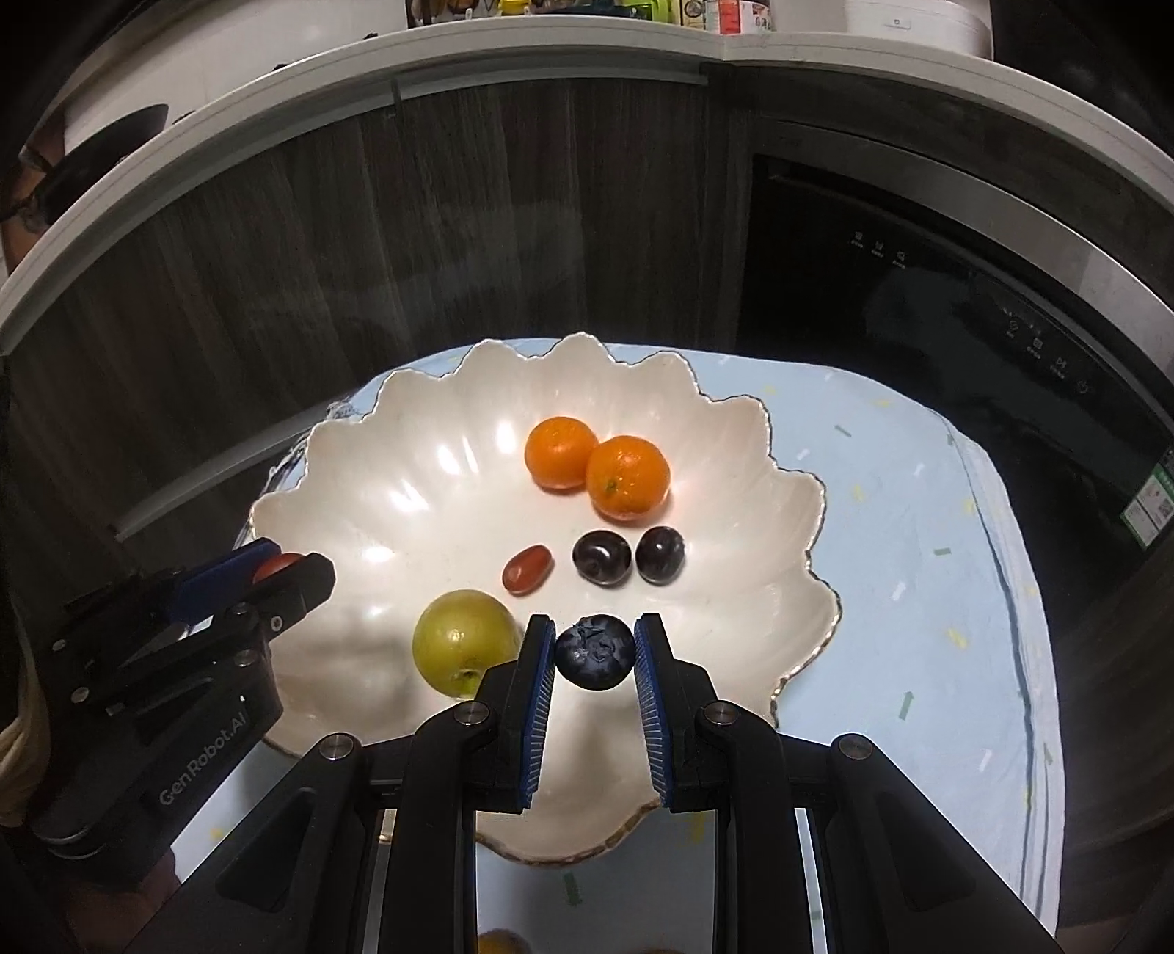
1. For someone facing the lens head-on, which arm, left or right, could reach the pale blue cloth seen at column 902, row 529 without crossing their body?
left
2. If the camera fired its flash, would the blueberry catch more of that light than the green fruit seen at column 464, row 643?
yes
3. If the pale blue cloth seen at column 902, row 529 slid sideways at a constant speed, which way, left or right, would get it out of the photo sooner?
right
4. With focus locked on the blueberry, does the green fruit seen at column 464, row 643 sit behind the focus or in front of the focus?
behind the focus
